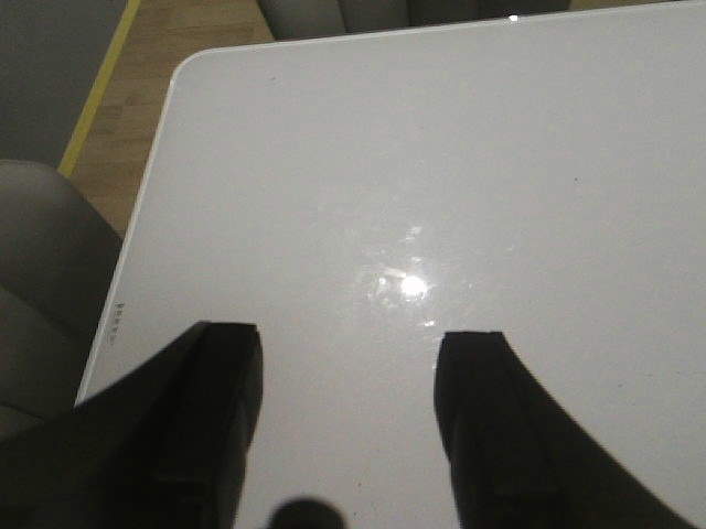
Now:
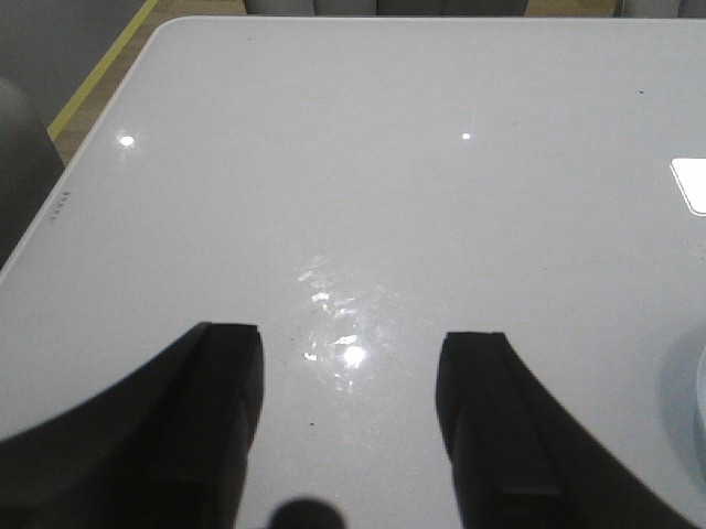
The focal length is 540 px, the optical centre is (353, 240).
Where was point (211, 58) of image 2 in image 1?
[236, 110]
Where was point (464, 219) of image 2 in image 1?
[525, 317]
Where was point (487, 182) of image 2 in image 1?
[547, 263]
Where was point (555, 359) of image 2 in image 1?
hidden
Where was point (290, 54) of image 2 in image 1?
[318, 95]
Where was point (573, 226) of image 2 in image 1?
[646, 320]
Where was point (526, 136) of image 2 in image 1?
[589, 192]
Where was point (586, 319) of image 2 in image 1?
[664, 447]
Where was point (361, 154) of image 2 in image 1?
[406, 233]
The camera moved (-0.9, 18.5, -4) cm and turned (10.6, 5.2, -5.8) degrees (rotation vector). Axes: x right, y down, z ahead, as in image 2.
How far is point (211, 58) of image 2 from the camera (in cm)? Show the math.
Same point in image 1: (236, 110)
Lens distortion: small
Corrected for the turn = (236, 110) rotated by (-10.6, -5.2, 5.8) degrees = (196, 197)
Disparity in y = 197 − 58 = 139 px
Pixels from centre = 197 − 240 = -43 px
Depth = (focal length × move down − pixels from centre × move ahead) / disparity = (540 × 18.5 − (-43) × (-4)) / 139 = (9990 − 172) / 139 = 9818 / 139 = 70.6 cm
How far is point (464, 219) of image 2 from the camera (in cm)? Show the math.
Same point in image 1: (525, 317)
Lens distortion: small
Corrected for the turn = (525, 317) rotated by (-10.6, -5.2, 5.8) degrees = (465, 435)
Disparity in y = 435 − 219 = 216 px
Pixels from centre = 435 − 240 = 195 px
Depth = (focal length × move down − pixels from centre × move ahead) / disparity = (540 × 18.5 − 195 × (-4)) / 216 = (9990 − (-780)) / 216 = 10770 / 216 = 49.9 cm
